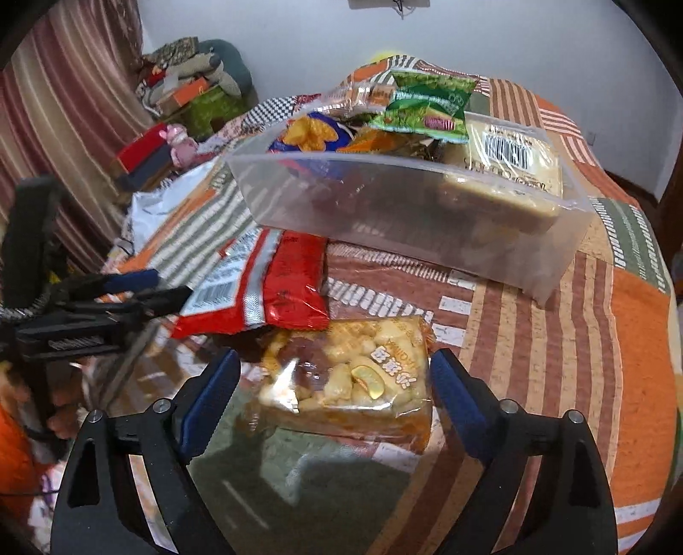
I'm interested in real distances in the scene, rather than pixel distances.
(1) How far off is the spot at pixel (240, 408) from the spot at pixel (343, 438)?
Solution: 5.6 centimeters.
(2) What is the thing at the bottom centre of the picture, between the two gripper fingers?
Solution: It is a clear, shiny packet with pale, rounded snack pieces showing or pictured on it.
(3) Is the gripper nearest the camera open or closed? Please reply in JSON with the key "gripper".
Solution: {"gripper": "open"}
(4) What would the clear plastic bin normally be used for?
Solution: It is normally used for storing and carrying small items together.
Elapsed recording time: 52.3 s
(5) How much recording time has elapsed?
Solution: 52.3 seconds
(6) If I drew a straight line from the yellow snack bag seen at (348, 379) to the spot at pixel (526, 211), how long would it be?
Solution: 11.2 centimeters.
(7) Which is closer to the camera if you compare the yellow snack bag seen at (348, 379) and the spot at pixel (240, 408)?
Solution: The yellow snack bag seen at (348, 379).
